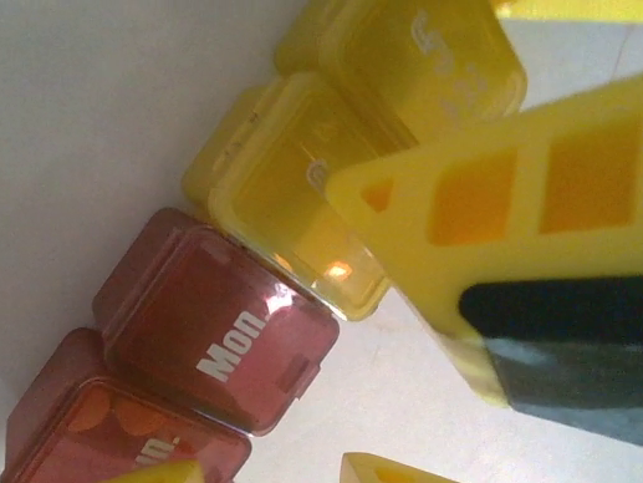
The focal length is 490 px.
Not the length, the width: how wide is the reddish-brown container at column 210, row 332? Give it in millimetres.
29
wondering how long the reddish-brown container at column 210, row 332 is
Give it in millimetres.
44
